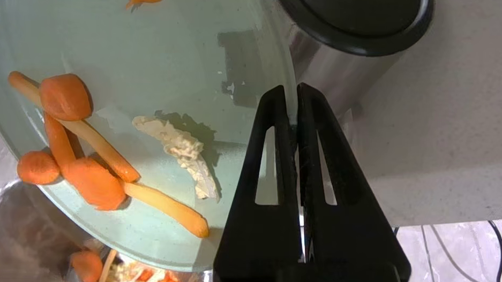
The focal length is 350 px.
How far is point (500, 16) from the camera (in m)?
0.35
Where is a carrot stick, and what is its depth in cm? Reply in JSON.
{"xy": [140, 192], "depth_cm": 19.3}
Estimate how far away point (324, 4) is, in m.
0.37
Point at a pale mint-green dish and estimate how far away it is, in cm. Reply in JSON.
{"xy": [185, 55], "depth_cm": 16.0}
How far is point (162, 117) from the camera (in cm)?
18.0
